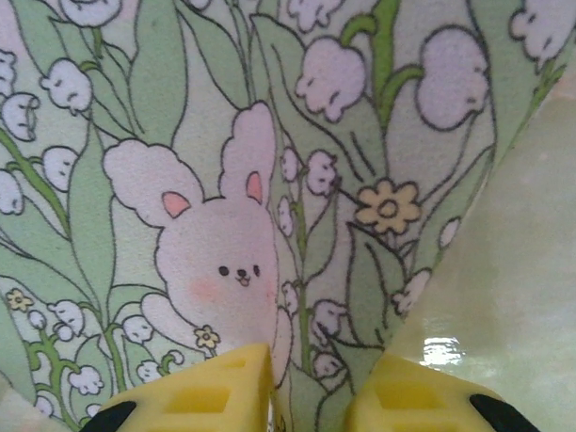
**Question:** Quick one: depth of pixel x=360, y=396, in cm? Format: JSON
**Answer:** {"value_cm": 6.4}

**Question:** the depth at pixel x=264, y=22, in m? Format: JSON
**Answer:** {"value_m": 0.064}

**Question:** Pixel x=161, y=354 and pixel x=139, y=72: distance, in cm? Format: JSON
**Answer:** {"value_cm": 7.6}

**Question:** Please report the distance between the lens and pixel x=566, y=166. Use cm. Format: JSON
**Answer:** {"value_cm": 7.5}

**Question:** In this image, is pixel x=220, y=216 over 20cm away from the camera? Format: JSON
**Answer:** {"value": false}

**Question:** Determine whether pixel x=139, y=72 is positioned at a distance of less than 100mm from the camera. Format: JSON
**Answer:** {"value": true}

